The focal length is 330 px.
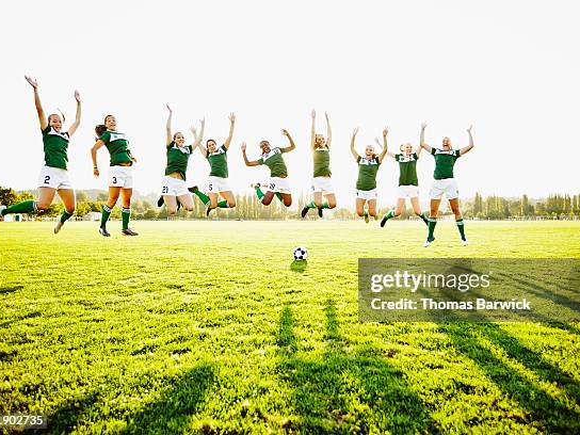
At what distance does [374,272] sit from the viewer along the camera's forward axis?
49.2ft

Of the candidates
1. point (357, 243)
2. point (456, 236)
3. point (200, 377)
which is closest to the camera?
point (200, 377)

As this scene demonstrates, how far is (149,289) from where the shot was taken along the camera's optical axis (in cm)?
1183

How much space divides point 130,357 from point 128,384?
37.2 inches

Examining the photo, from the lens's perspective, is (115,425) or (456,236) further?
(456,236)

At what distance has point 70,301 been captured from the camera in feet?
34.0

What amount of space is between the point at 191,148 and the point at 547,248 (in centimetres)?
2622

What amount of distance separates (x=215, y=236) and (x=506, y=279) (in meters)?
29.1

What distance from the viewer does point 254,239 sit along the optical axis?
32431 millimetres

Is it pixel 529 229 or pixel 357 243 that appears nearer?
pixel 357 243

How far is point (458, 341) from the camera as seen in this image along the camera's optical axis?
23.4 feet

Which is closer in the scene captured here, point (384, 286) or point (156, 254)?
point (384, 286)

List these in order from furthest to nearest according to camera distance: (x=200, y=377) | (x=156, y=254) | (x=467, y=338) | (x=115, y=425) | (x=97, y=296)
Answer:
(x=156, y=254), (x=97, y=296), (x=467, y=338), (x=200, y=377), (x=115, y=425)

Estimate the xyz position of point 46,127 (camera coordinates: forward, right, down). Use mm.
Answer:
(6453, -4648, -1719)

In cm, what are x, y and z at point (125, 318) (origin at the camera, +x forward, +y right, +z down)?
(876, -429, 264)

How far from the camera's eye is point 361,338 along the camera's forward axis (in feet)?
24.2

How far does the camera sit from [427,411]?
4884mm

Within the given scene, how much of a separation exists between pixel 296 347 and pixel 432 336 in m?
3.15

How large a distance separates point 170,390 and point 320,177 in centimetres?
563

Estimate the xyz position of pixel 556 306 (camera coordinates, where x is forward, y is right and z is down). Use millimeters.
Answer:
(9569, 7910, 2649)

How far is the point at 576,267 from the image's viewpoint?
1560cm

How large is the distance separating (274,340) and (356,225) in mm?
63826

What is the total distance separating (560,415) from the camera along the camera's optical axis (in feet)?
15.3
